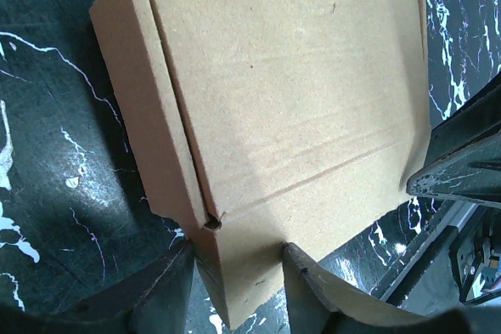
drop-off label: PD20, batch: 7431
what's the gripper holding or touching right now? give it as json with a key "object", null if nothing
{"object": "cardboard box"}
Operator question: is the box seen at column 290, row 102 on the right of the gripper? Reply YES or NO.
YES.
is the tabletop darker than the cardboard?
yes, it is
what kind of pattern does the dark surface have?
white marble-like veins
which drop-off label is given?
the drop-off label is PD20.
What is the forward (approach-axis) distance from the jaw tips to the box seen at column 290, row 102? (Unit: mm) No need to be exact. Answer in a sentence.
Only counting the approach direction, the box seen at column 290, row 102 is forward of the fingertip plane by 40 millimeters.
